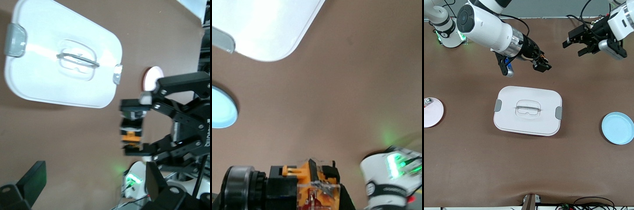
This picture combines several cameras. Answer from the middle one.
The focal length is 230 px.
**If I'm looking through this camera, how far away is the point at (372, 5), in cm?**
About 46.0 centimeters

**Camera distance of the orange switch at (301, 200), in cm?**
About 12.6 centimeters

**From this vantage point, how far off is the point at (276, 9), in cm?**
About 31.5 centimeters

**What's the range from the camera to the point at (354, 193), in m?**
About 1.063 meters

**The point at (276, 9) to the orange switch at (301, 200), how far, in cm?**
About 27.0 centimeters

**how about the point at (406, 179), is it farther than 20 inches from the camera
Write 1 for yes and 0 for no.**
1

